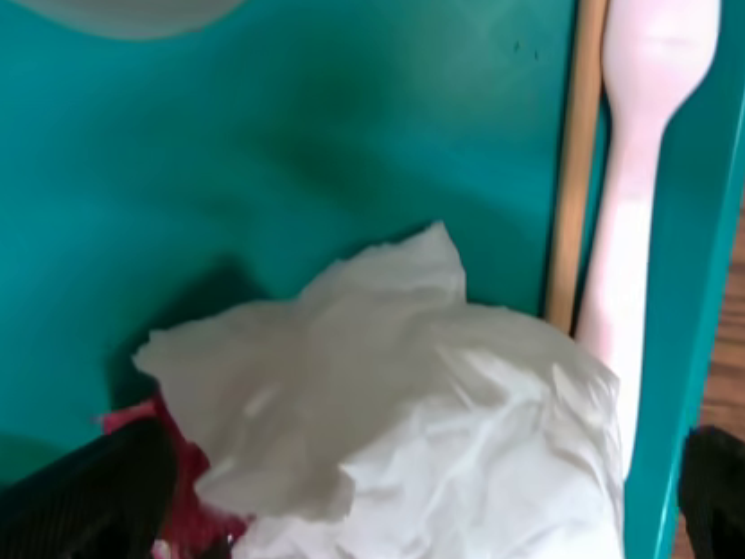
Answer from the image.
Left/right offset of the teal tray at (110, 186) with respect to the end effector (centimeters)? Leave out the unit. Use signs: + is right.
Answer: -7.3
How far forward until the jaws are level with the thin wooden stick at (584, 90) (centimeters)? Leave out the unit.
Answer: 6.5
fingertips to the pale fork at (661, 36), forward component along the tool axis only (centimeters)? Leave out the unit.
Answer: 6.6
What left-right shift would put the TCP in line with the thin wooden stick at (584, 90) (centimeters)? Leave out the unit. Count right as positive.
Answer: +3.6
